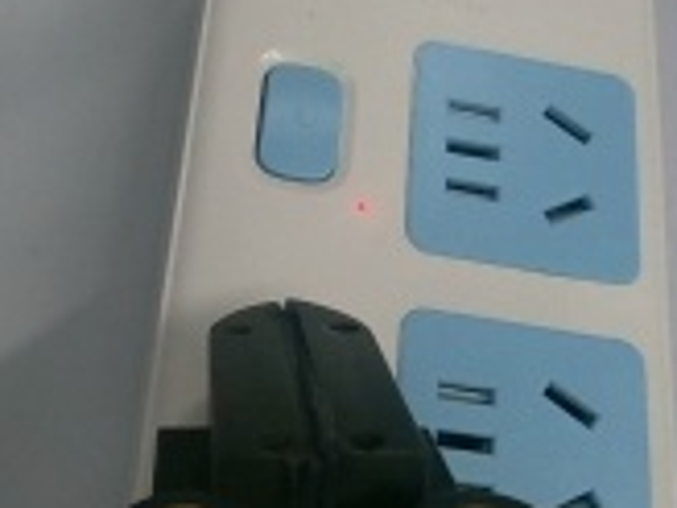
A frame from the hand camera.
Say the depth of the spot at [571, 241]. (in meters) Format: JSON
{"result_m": 0.131}
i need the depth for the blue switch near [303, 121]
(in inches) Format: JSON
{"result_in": 5.0}
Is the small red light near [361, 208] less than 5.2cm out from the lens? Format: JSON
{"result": false}
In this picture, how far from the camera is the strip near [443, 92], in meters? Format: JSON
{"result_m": 0.134}
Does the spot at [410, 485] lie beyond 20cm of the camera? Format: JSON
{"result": false}
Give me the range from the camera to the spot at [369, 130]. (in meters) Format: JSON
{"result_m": 0.129}
